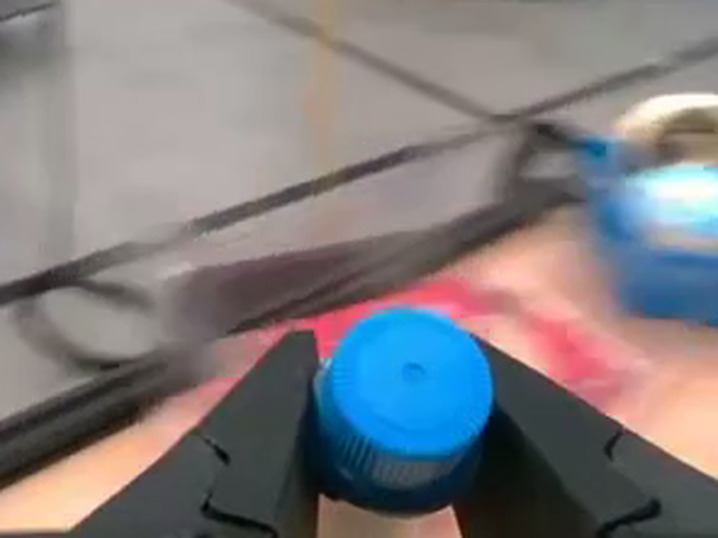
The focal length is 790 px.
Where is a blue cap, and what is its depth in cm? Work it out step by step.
Pixel: (405, 383)
Edge pixels: (405, 310), (405, 510)
Apparent size = 510 − 310 = 200 px
Real size ≈ 2.1 cm
Distance = focal length × real size ÷ apparent size = 790 × 2.1 ÷ 200 = 8.3 cm
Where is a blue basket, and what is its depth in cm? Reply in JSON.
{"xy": [675, 283], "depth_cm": 47.1}
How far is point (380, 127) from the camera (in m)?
2.623
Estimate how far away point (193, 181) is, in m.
2.189
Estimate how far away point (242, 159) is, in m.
2.333
